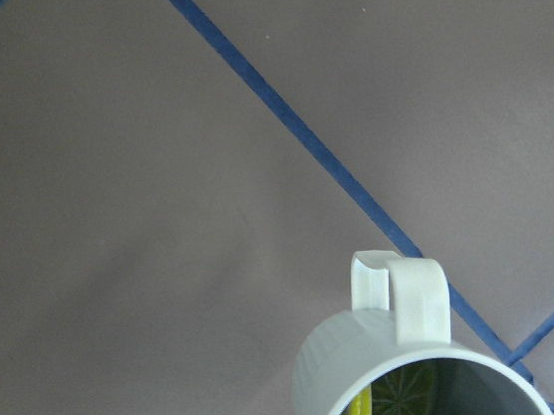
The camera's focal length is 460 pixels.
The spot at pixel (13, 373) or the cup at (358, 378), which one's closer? cup at (358, 378)
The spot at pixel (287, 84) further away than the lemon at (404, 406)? yes
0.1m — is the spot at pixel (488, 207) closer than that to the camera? no
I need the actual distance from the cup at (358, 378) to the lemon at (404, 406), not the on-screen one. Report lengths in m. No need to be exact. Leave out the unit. 0.08
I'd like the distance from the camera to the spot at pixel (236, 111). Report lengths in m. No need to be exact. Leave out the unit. 0.29
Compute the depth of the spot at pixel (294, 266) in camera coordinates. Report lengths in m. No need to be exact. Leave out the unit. 0.30
